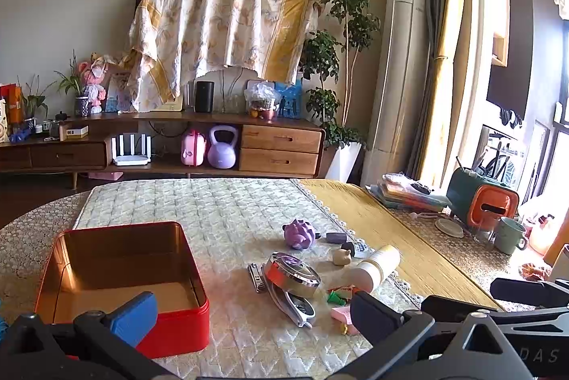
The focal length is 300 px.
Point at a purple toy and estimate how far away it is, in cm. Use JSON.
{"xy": [298, 234], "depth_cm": 48.0}
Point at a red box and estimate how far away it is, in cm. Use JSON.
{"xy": [96, 269], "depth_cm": 38.3}
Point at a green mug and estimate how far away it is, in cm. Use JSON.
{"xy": [510, 232], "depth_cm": 54.6}
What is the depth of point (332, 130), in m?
1.784
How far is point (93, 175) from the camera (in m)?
1.834
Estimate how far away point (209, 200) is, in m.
0.643
